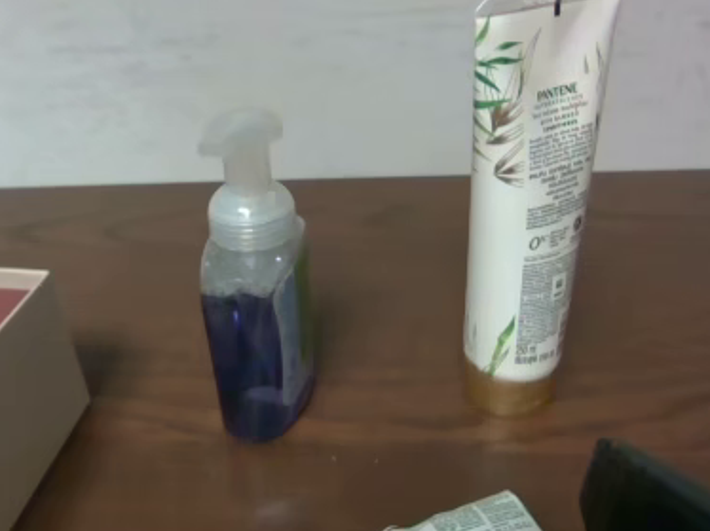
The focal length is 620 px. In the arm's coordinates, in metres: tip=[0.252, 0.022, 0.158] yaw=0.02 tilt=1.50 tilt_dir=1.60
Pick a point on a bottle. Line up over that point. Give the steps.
Bottle: at (255, 255)
Where the gripper would land: below the image
Gap right in the image ≈ -0.019 m
Gap up in the image ≈ 0.183 m
Image right, in the arm's axes = (cos(yaw), sin(yaw)) = (cos(0.02), sin(0.02)) = (1.000, 0.020)
Image up, in the arm's axes = (-sin(yaw), cos(yaw)) = (-0.020, 1.000)
Move = gap right × image right + gap up × image up = -0.019 × (1.000, 0.020) + 0.183 × (-0.020, 1.000) = (-0.023, 0.183) m
New position = tip + move = (0.252, 0.022) + (-0.023, 0.183) = (0.229, 0.205) m
Distance to move = √((-0.023)² + 0.183²) = 0.184 m
Lined up already (within 0.02 m)? 0.184 ≥ 0.02, so no
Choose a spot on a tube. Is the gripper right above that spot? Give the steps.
Tube: at (545, 25)
Where the gripper would land: below the image
Gap right in the image ≈ 0.108 m
Gap up in the image ≈ 0.190 m
Image right, in the arm's axes = (cos(yaw), sin(yaw)) = (cos(0.02), sin(0.02)) = (1.000, 0.020)
Image up, in the arm's axes = (-sin(yaw), cos(yaw)) = (-0.020, 1.000)
Move = gap right × image right + gap up × image up = 0.108 × (1.000, 0.020) + 0.190 × (-0.020, 1.000) = (0.104, 0.192) m
New position = tip + move = (0.252, 0.022) + (0.104, 0.192) = (0.356, 0.214) m
Distance to move = √(0.104² + 0.192²) = 0.218 m
Lined up (within 0.02 m)? 0.218 ≥ 0.02, so no
